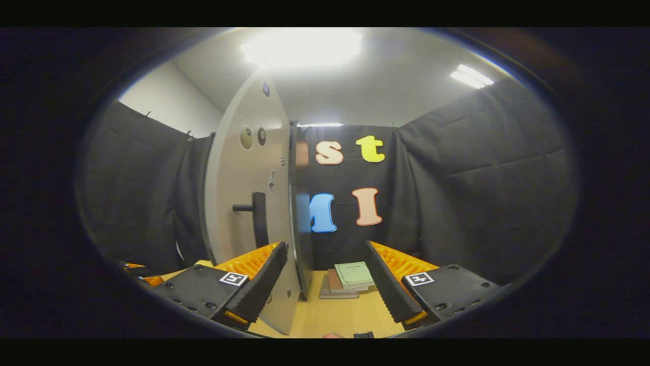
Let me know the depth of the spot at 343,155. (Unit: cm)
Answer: about 107.6 centimeters
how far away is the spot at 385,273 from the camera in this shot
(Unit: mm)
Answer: about 90 millimeters
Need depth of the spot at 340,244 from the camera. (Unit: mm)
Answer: about 970 millimeters
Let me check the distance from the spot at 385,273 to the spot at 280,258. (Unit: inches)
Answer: about 3.7 inches
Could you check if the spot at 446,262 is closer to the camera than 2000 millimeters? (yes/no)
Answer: yes
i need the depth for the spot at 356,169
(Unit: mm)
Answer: about 1056 millimeters
